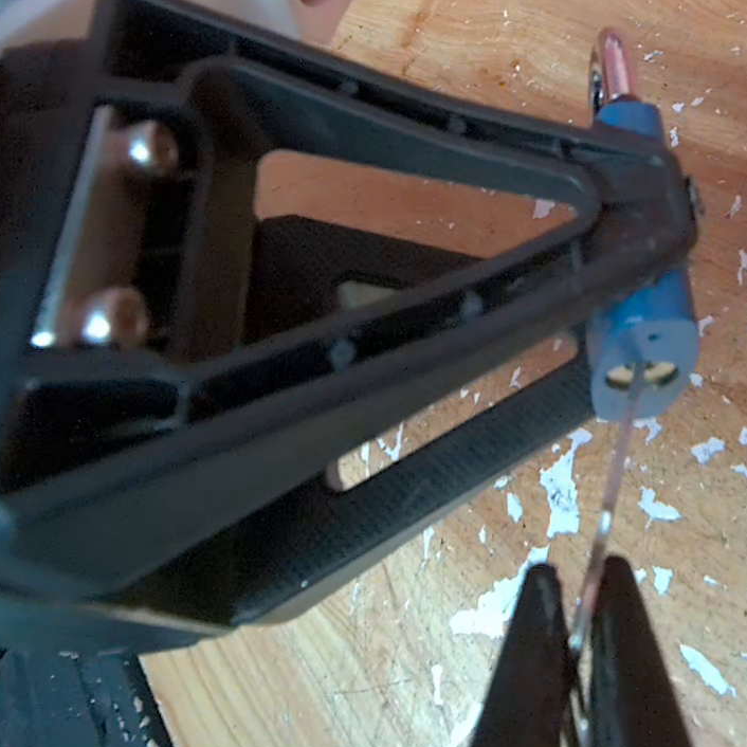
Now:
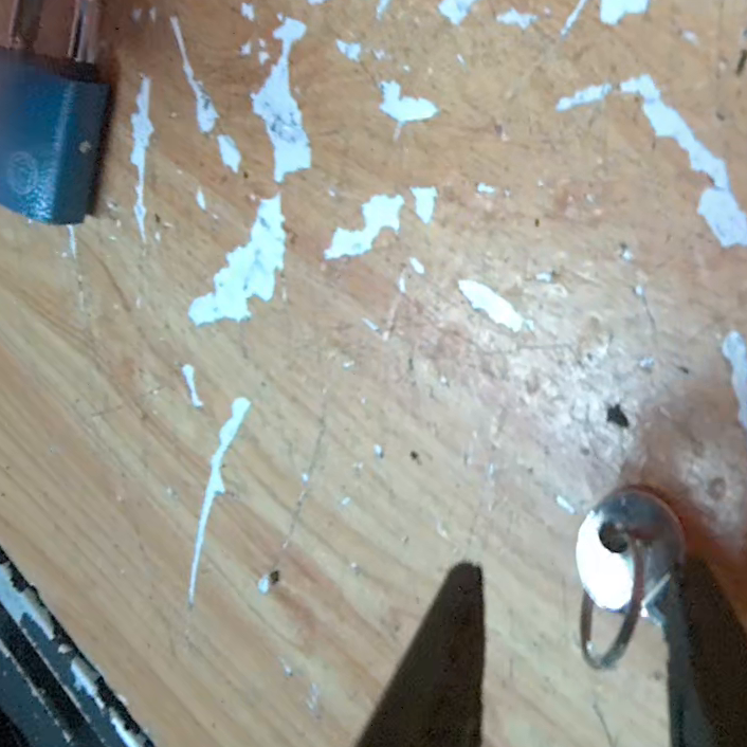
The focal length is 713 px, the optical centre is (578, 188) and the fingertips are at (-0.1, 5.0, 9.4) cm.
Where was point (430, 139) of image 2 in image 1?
[672, 534]
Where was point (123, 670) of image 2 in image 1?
out of view
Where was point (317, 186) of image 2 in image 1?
[579, 547]
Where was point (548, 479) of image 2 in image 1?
out of view
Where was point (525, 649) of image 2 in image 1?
out of view
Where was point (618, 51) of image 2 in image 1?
out of view
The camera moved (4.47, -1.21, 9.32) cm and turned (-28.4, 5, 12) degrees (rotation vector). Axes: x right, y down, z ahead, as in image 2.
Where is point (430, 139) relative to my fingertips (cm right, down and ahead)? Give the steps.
In image 1: (672, 534)
Lens distortion: small
Corrected for the turn = (672, 534) rotated by (28.4, -5, -12) degrees = (630, 140)
Parallax in x = 630 − 430 = 200 px
Pixels from centre = 630 − 578 = 52 px
Depth = (focal length × move right − pixels from centre × move ahead) ÷ parallax = (713 × 4.47 − 52 × 9.32) ÷ 200 = (3187.11 − 484.64) ÷ 200 = 2702.47 ÷ 200 = 13.5 cm
Right of the camera = (x − centre x) × depth ÷ focal length = (430 − 578) × 13.5 ÷ 713 = -2.8 cm
Down from the camera = (y − centre y) × depth ÷ focal length = (139 − 188) × 13.5 ÷ 713 = -0.9 cm
From the fingertips = (right, down, depth) − fingertips = (-2.8, -0.9, 13.5) − (-0.1, 5.0, 9.4) = (-2.7, -5.9, 4.1) cm
Between the fingers? no
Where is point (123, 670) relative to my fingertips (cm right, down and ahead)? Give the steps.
In image 1: out of view, so can't triangulate
Depth ≈ 17.9 cm
Right of the camera ≈ -11.4 cm
Down from the camera ≈ 11.4 cm
From the fingertips = (right, down, depth) − fingertips = (-11.4, 11.4, 17.9) − (-0.1, 5.0, 9.4) = (-11.3, 6.4, 8.5) cm
Between the fingers? no
